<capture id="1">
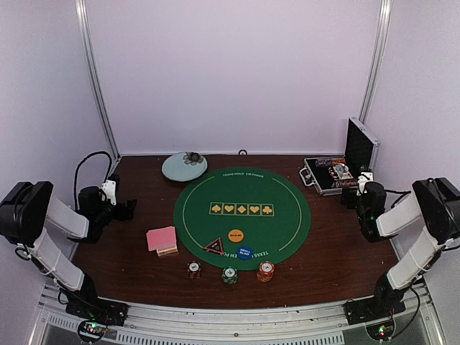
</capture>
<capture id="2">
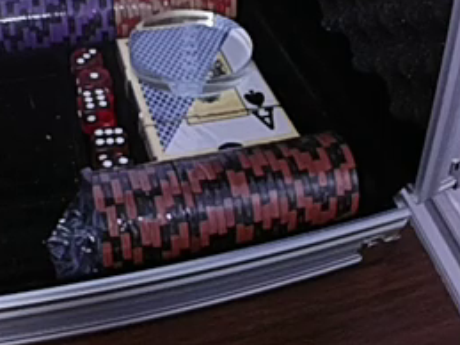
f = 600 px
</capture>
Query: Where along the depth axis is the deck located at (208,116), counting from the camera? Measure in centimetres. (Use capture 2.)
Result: 26.8 cm
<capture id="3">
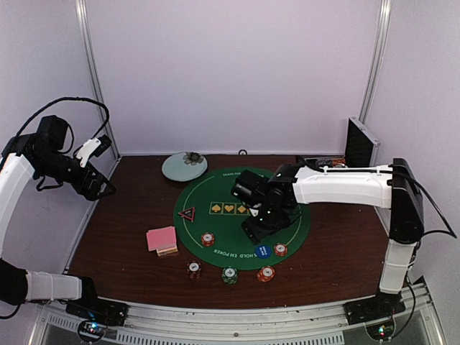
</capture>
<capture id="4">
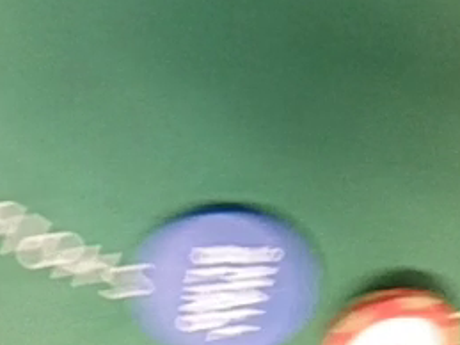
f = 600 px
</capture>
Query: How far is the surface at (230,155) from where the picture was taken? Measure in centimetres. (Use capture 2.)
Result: 23.0 cm
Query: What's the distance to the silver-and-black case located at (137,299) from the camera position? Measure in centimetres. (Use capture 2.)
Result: 20.7 cm
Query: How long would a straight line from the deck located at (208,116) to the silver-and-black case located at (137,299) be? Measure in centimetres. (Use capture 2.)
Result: 9.5 cm
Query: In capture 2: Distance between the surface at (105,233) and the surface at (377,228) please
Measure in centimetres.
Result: 10.3 cm
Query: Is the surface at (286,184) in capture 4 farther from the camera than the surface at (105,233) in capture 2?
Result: no
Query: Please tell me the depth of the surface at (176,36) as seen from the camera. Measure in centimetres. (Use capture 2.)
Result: 29.5 cm
